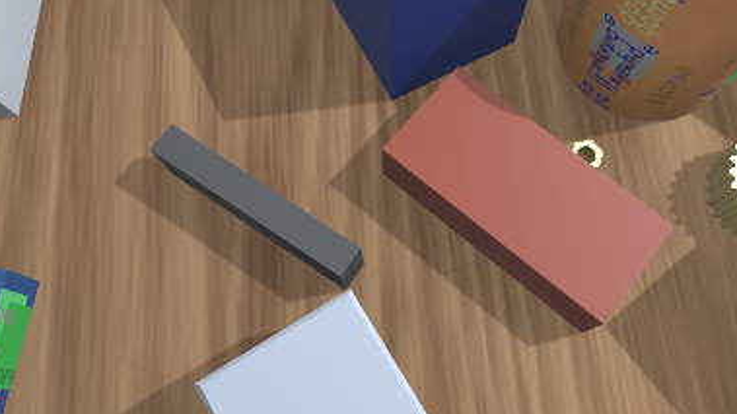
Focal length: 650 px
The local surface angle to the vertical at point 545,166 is 90°.
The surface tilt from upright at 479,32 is 0°.
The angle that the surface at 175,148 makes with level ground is 1°.
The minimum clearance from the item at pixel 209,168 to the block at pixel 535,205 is 27 mm.
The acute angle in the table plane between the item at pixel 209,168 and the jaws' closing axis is 33°.
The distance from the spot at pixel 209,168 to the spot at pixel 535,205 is 96 mm.
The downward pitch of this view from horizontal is 72°.
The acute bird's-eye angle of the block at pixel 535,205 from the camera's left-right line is 41°.
